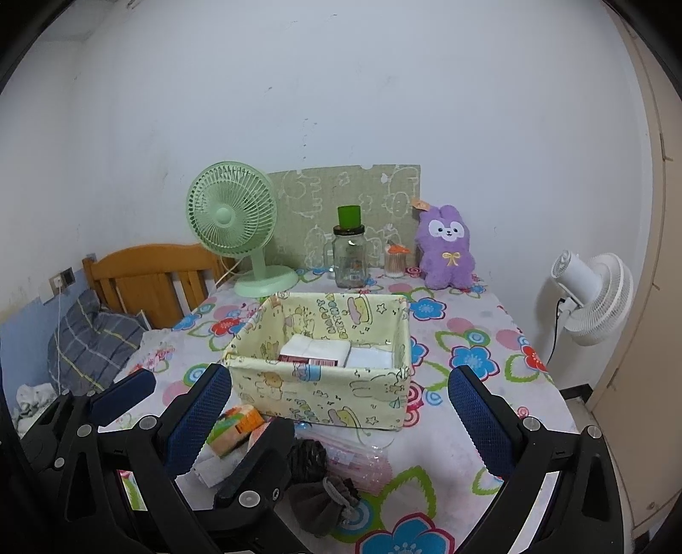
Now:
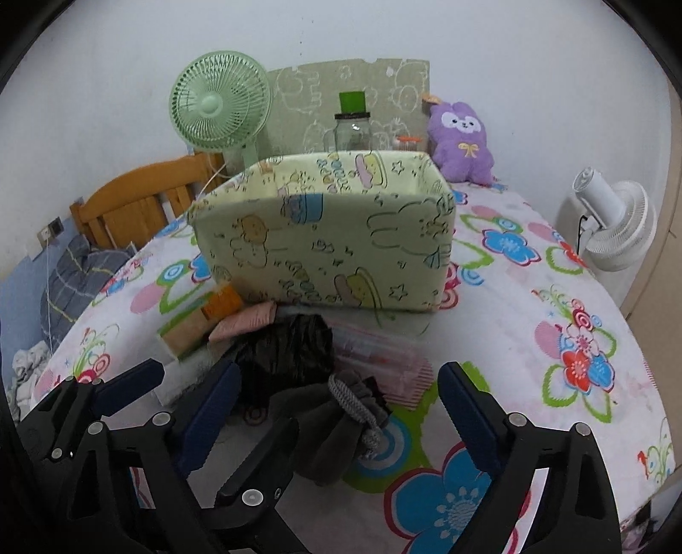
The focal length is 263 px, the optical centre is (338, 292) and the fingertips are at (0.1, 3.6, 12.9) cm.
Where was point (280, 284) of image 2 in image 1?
[290, 410]
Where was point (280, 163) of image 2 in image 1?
[287, 298]
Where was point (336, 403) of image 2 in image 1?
[326, 494]
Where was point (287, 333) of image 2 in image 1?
[297, 453]
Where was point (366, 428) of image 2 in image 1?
[343, 508]
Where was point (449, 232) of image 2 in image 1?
[405, 388]
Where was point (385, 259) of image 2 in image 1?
[362, 403]
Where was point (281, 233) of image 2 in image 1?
[292, 384]
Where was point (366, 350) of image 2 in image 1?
[347, 462]
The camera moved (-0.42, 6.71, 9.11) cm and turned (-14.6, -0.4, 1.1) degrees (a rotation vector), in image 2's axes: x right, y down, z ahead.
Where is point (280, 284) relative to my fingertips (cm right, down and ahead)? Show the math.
Match in image 1: (290, 410)
Lens distortion: too large to triangulate
Depth by eye ≈ 20.4 cm
Right of the camera = (x − centre x) × depth / focal length = (280 − 338) × 20.4 / 263 = -4.5 cm
Down from the camera = (y − centre y) × depth / focal length = (284 − 292) × 20.4 / 263 = -0.6 cm
From the fingertips = (right, down, depth) − fingertips = (-4.5, -0.6, 20.4) − (0.1, 3.6, 12.9) = (-4.6, -4.2, 7.5) cm
Between the fingers? no
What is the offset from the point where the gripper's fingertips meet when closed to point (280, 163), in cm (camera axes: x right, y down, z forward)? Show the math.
Match in image 1: (287, 298)
Lens distortion: too large to triangulate
Depth by eye ≈ 27.8 cm
Right of the camera ≈ -6.9 cm
Down from the camera ≈ -15.2 cm
From the fingertips = (right, down, depth) − fingertips = (-6.9, -15.2, 27.8) − (0.1, 3.6, 12.9) = (-7.0, -18.8, 14.9) cm
Between the fingers? no
